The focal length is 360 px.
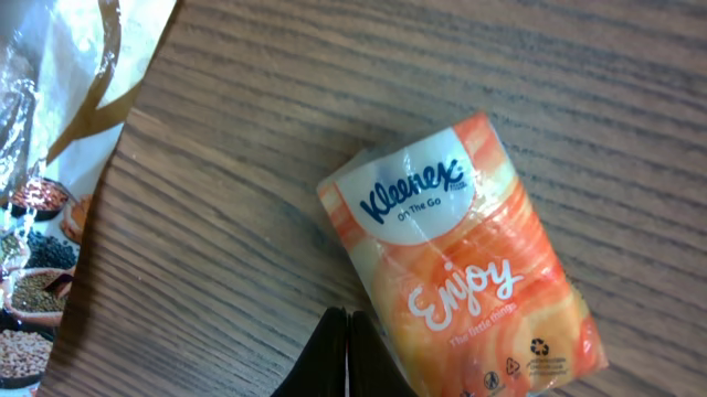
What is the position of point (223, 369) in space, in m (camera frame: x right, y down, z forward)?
(-0.044, 0.061, 0.125)

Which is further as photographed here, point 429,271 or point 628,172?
point 628,172

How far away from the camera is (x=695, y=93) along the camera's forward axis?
11.4cm

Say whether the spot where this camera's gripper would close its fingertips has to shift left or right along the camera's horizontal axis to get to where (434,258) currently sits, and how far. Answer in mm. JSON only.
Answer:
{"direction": "right", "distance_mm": 22}

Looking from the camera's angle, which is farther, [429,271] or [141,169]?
[141,169]

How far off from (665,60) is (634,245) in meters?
0.061

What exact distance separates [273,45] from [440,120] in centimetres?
6.3

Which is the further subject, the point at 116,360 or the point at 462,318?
the point at 116,360

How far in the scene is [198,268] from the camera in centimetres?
12.6

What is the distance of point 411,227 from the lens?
9.3cm

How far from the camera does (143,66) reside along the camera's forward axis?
125 millimetres

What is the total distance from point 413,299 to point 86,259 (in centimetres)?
11.8

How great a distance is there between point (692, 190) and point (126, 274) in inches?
7.61

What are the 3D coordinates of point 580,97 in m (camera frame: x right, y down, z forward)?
(0.076, -0.033, 0.117)

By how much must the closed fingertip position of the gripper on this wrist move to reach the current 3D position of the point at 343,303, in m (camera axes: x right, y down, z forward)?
(-0.002, 0.002, 0.027)

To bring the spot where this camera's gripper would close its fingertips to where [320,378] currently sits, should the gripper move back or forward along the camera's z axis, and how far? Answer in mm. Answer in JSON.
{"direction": "back", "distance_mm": 35}

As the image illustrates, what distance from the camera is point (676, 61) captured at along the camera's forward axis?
0.376 ft

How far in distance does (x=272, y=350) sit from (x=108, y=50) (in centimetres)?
11.6

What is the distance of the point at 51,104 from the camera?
0.368ft

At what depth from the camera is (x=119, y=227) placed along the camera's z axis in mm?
128

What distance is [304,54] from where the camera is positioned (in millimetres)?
123

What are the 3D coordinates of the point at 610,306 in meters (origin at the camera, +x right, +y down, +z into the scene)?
(0.085, 0.036, 0.116)

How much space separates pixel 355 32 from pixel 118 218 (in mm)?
106

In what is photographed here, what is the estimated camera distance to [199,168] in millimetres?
125

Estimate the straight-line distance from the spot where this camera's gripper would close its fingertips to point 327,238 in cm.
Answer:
3.5
